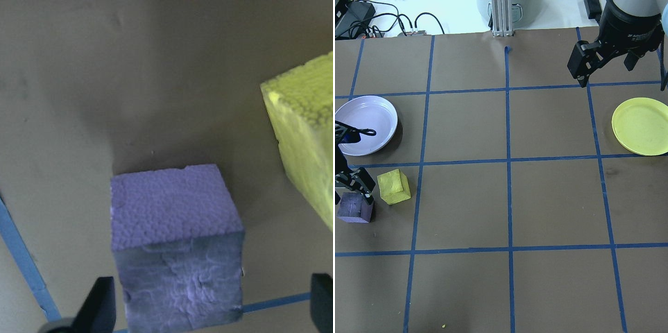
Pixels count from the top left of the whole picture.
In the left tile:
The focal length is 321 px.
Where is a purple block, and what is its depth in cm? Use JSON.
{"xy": [177, 243], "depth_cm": 13.2}
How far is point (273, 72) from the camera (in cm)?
16.1
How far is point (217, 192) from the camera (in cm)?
15.8
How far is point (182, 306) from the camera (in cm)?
15.2
